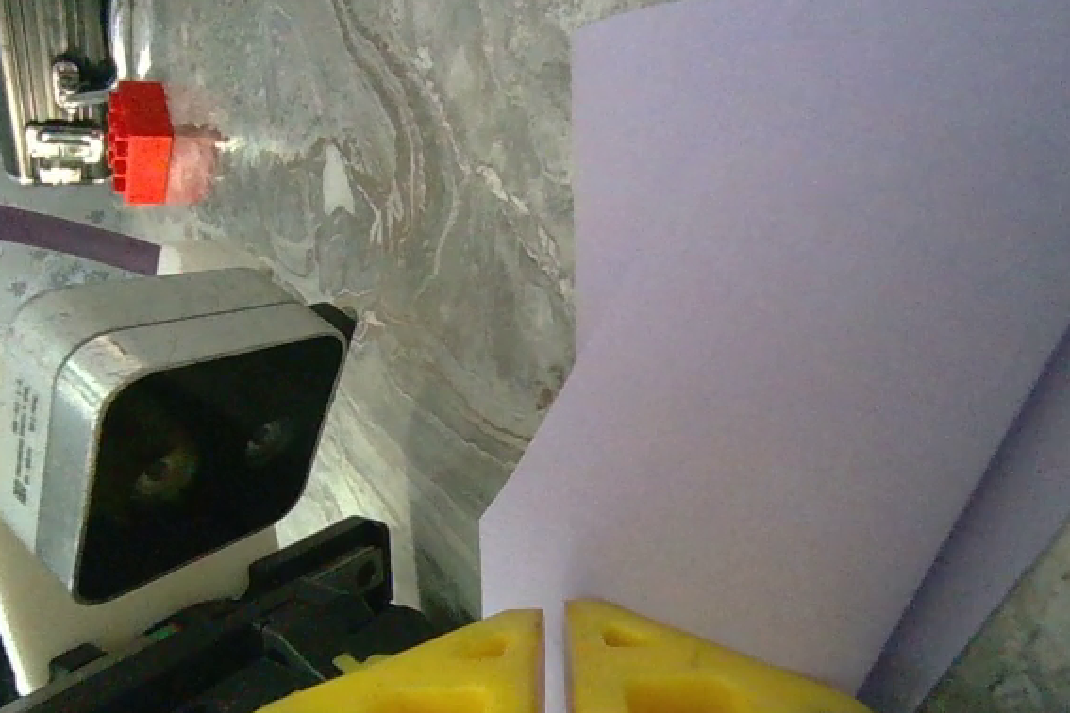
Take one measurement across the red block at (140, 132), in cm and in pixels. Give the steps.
Physical size ~ 6.4 cm
Edges: (140, 82), (140, 204)
Apparent size = 204 - 82 = 122 px
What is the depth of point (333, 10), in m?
0.172
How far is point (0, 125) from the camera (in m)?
0.451
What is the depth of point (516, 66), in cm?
11.5
